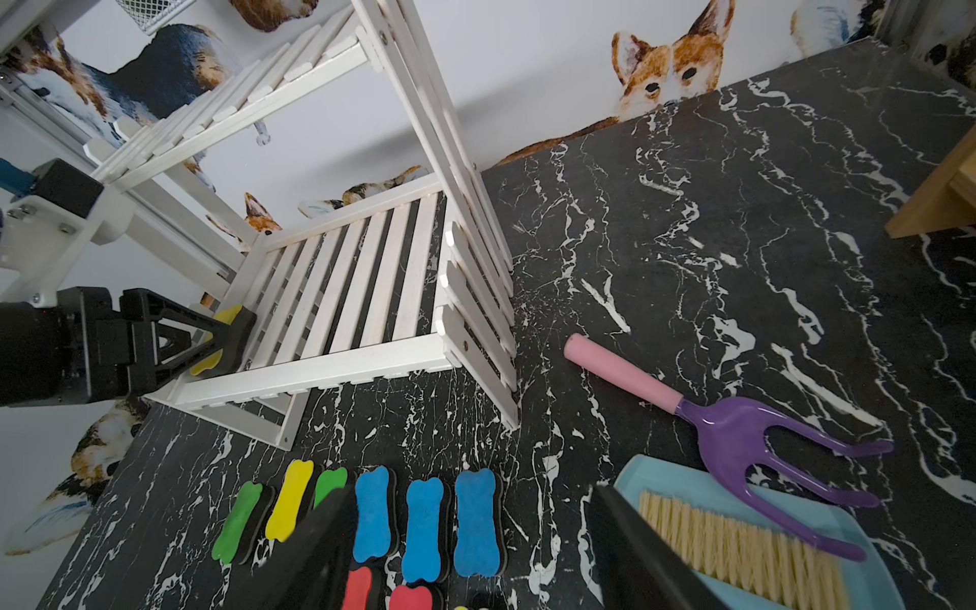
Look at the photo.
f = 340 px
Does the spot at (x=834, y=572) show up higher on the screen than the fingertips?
no
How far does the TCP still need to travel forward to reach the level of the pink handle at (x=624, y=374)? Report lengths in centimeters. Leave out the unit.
18
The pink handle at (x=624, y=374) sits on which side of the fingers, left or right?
right
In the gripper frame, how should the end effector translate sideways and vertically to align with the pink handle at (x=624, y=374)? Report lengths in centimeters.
right: 12 / down: 9
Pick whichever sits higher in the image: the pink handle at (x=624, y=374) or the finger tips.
the pink handle at (x=624, y=374)
